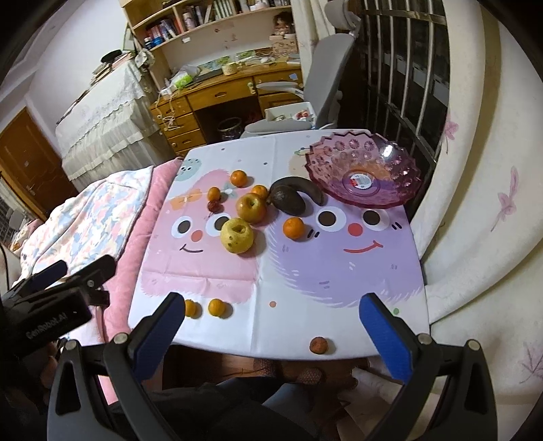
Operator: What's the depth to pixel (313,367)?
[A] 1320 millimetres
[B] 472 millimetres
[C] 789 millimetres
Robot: C
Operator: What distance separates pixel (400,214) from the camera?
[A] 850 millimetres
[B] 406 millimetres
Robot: B
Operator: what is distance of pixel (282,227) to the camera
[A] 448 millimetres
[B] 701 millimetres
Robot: A
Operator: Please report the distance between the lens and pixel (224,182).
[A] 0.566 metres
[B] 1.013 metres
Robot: A
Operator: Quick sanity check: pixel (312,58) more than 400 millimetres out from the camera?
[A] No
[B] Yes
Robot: B
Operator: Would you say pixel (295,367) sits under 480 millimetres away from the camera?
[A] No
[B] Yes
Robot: A
